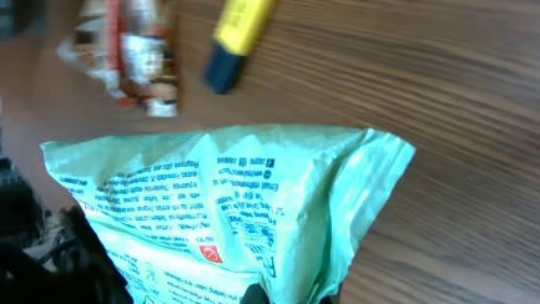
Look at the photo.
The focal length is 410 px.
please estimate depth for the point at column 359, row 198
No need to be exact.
8 centimeters
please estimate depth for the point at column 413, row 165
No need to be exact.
20 centimeters
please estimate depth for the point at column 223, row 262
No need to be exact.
10 centimeters
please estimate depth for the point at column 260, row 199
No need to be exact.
9 centimeters
